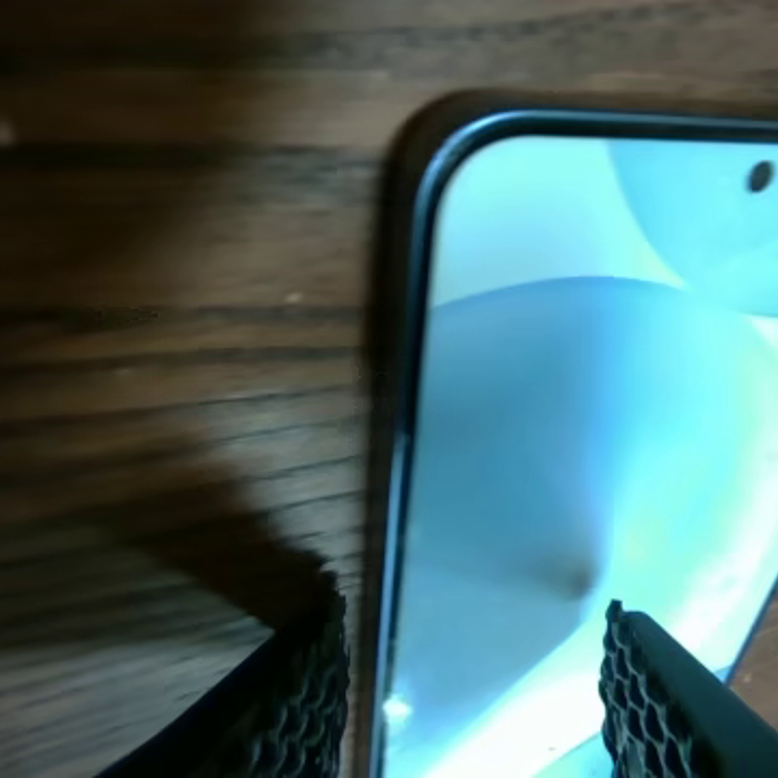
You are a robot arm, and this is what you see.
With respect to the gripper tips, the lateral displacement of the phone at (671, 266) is 2.2 cm right.
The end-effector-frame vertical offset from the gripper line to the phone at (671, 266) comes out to 5.0 cm up.
